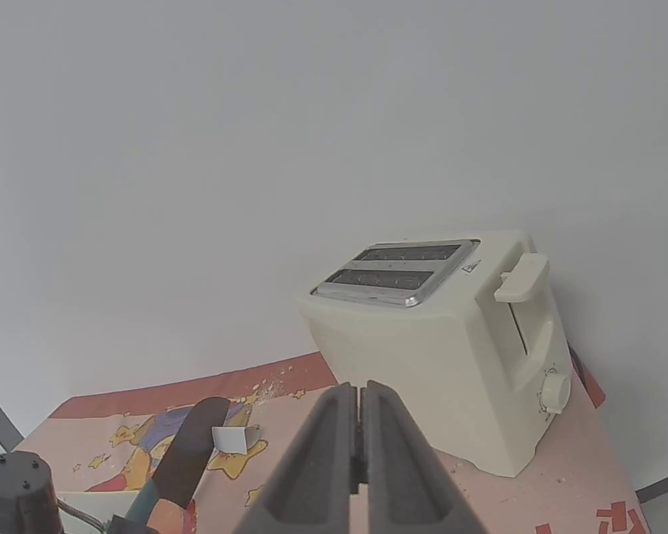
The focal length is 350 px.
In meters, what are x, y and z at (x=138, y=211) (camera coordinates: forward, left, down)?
(0.542, 0.330, -0.084)

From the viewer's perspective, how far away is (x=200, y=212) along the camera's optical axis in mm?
512

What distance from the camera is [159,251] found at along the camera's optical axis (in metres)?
0.56

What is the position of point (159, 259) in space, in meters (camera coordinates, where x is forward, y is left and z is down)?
(0.571, 0.300, -0.007)

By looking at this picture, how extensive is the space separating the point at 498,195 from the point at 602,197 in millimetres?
143

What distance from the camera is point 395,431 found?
7.5 centimetres

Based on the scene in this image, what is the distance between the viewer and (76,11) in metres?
0.42

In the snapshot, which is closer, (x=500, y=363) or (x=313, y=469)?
(x=313, y=469)

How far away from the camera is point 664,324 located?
0.41 metres

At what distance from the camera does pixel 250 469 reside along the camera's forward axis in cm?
39.2

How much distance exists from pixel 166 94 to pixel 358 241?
35.5cm

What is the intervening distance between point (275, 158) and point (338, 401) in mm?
412

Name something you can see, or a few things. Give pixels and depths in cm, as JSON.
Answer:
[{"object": "toaster", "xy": [442, 352], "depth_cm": 22.4}]

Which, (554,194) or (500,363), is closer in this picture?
(500,363)

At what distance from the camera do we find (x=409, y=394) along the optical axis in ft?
0.91

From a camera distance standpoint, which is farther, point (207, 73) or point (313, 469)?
point (207, 73)

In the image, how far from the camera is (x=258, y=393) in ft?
1.76

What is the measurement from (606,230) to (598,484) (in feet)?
1.06
